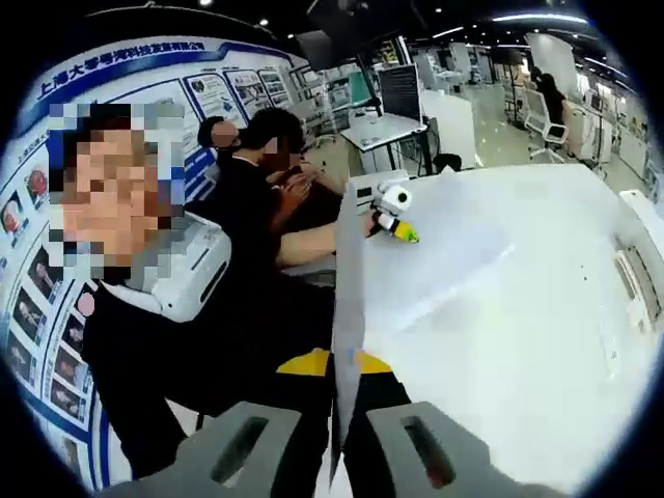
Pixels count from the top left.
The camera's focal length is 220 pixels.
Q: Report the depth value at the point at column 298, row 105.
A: 367.2 centimeters.
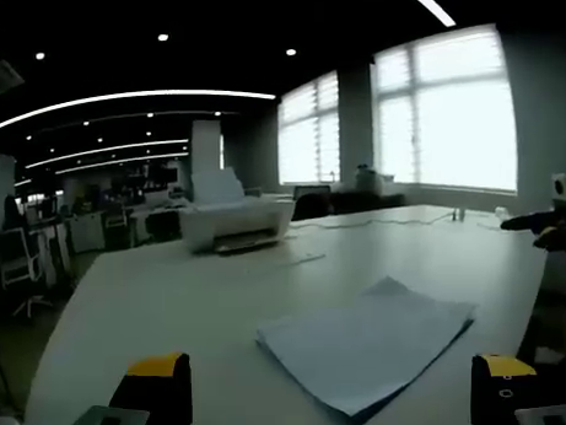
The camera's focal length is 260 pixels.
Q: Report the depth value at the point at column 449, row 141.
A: 214.8 centimeters.
